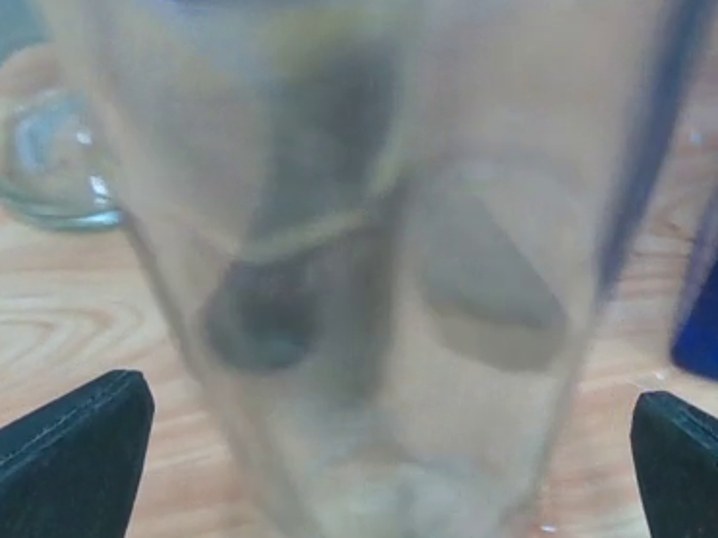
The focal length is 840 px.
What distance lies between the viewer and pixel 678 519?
0.12 metres

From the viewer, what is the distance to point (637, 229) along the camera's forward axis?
25.7cm

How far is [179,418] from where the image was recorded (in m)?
0.24

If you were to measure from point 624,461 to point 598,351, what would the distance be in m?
0.04

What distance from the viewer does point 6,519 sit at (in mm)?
97

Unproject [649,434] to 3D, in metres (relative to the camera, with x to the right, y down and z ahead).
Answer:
(0.050, 0.028, 0.140)

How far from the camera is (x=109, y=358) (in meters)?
0.26

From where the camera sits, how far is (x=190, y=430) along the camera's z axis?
9.44 inches

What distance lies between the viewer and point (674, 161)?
29.5cm

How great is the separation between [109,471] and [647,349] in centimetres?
17.3

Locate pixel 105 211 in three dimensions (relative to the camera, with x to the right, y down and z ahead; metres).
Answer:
(-0.086, -0.019, 0.289)

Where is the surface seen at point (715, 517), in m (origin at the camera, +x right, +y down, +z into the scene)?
(0.048, 0.034, 0.110)

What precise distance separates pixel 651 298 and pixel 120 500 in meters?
0.18

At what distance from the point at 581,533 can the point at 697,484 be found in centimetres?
10.7

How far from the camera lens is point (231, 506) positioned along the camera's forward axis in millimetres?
225

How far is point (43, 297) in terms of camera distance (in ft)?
0.89

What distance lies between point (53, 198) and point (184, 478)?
11.3 centimetres
